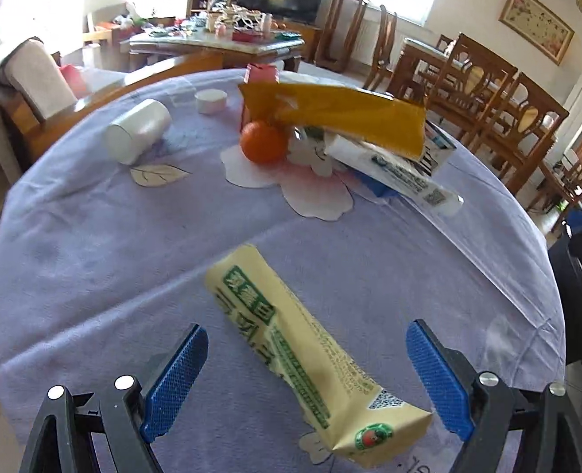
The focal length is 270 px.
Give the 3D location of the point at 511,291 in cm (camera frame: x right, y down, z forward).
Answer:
(17.9, 4.2, 16.7)

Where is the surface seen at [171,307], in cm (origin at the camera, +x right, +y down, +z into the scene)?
(-5.9, 3.4, 12.2)

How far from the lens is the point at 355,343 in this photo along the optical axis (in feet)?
0.414

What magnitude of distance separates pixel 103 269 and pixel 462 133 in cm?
229.9

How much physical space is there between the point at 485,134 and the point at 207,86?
1.817 m

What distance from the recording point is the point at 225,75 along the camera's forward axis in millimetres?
311

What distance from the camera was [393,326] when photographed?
0.135 m

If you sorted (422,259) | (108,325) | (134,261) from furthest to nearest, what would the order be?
(422,259), (134,261), (108,325)

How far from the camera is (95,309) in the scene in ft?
0.363

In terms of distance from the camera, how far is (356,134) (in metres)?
0.165

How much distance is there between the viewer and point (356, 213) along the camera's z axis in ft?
0.612

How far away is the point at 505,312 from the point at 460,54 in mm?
1822

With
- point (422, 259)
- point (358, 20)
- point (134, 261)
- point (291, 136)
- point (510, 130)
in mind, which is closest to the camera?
point (134, 261)

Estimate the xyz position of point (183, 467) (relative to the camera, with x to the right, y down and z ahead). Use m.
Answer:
(-0.047, 0.093, 0.076)

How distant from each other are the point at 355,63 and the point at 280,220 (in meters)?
3.471

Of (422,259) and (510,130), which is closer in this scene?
(422,259)

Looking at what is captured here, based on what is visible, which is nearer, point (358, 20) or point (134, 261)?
point (134, 261)

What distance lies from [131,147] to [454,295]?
0.834 ft

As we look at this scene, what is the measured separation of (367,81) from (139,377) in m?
2.325

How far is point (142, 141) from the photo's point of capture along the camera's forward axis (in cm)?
18.2

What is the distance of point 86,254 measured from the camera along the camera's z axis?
128 mm

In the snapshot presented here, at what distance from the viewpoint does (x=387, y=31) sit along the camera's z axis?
5.338 feet

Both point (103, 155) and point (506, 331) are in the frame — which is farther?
point (103, 155)
